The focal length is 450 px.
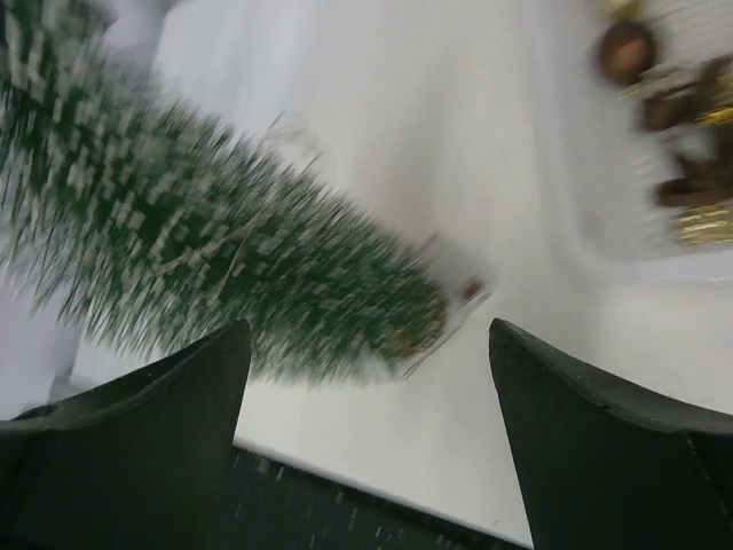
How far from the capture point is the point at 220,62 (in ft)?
2.254

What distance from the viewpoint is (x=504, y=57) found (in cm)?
42.0

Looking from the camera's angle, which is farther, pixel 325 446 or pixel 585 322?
pixel 325 446

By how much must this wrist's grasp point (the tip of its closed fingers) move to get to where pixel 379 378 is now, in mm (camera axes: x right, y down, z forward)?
(9, 78, 273)

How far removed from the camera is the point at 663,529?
0.064 m

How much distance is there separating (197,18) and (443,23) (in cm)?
50.6

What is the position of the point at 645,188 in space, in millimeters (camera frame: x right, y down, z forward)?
(203, -66, 328)

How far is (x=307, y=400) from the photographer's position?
462 millimetres

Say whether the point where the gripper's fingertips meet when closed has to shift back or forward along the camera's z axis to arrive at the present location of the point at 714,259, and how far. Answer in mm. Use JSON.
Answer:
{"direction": "forward", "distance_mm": 65}

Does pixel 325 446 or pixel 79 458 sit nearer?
pixel 79 458

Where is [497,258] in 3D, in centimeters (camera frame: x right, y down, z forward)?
(10.8, -1.7, 38.3)

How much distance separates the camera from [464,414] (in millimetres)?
372

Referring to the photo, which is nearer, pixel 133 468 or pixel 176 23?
pixel 133 468

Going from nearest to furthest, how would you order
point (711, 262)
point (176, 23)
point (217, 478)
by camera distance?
point (217, 478) → point (711, 262) → point (176, 23)

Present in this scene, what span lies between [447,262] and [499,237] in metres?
0.051

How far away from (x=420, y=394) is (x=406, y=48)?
367 mm

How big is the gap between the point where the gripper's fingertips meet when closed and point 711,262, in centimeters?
18.0

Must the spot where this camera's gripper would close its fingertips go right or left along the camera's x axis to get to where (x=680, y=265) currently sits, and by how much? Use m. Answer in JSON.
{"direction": "right", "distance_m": 0.156}

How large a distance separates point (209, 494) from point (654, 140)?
36.8 centimetres

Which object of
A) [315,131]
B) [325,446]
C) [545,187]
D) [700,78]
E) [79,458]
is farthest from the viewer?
[315,131]

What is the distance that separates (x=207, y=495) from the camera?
0.111 meters

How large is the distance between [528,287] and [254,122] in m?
0.436

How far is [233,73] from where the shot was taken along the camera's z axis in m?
0.663

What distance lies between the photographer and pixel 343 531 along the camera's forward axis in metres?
0.406

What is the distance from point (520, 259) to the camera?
0.371m

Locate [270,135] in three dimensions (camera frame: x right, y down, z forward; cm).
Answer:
(-13.1, -18.5, 58.3)

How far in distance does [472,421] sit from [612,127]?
261 millimetres
